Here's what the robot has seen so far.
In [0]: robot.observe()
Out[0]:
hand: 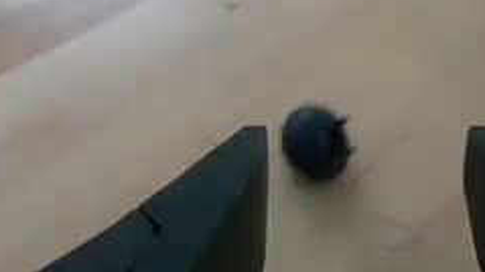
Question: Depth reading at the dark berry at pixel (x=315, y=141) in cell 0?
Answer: Roughly 13.9 centimeters.

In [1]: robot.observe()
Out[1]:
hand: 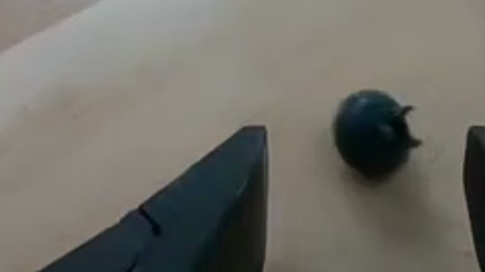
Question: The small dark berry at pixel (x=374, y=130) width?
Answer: Roughly 1.6 centimeters.

